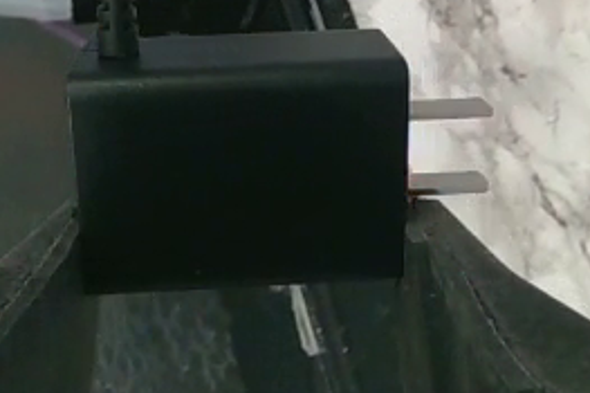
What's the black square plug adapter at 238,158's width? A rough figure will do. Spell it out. Five centimetres.
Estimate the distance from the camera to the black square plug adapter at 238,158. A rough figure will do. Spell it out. Twelve centimetres.
